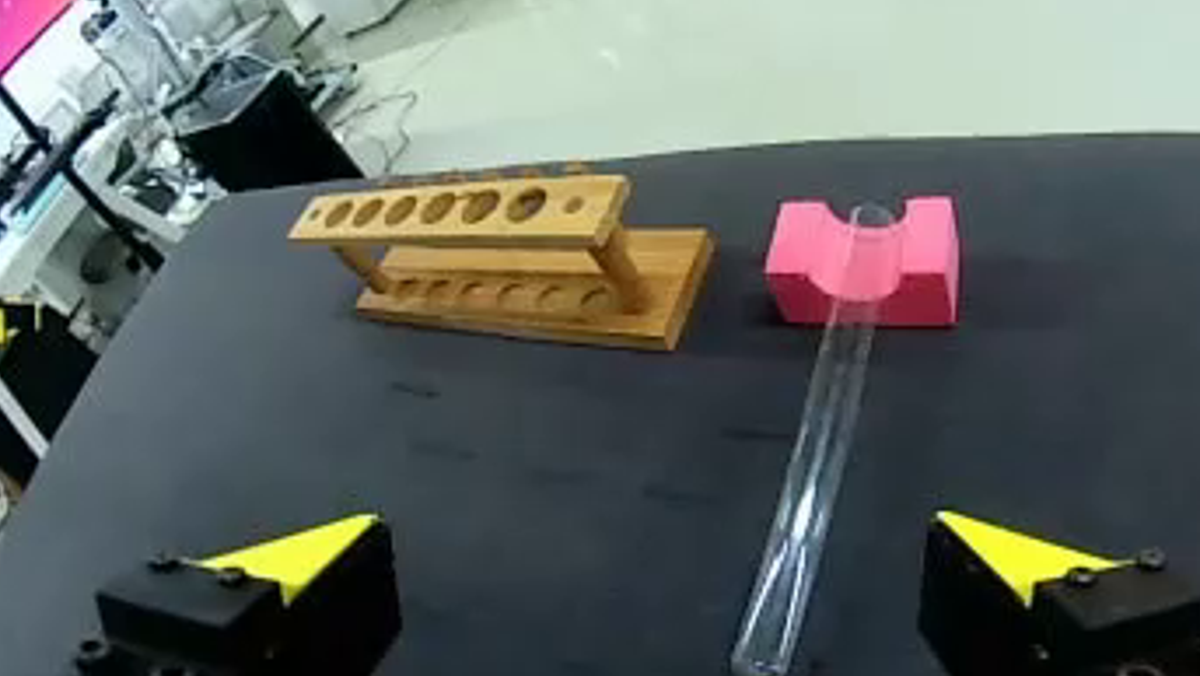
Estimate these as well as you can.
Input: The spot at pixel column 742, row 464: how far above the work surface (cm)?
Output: 0.0
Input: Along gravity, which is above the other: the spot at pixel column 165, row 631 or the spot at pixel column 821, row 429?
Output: spot at pixel column 165, row 631
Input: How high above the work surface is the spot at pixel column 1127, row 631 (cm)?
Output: 18.2
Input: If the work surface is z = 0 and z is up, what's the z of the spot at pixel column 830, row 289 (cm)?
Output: 2.4
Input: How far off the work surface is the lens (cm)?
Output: 26.7
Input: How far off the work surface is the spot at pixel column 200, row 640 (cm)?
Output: 21.8
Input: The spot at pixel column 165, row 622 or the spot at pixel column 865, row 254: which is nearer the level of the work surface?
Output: spot at pixel column 865, row 254
